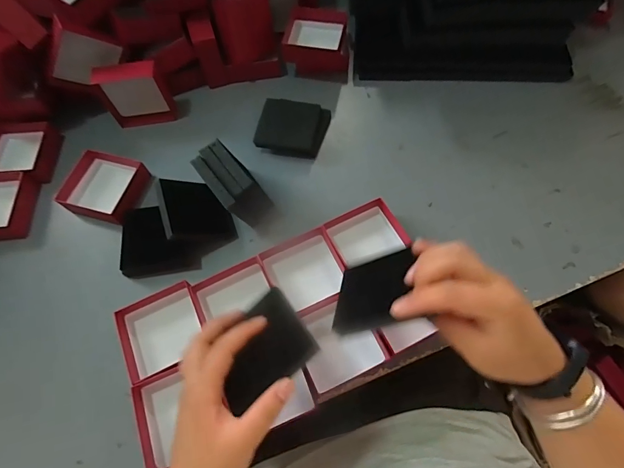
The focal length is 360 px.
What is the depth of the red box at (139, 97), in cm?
53.2
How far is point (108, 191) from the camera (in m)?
0.483
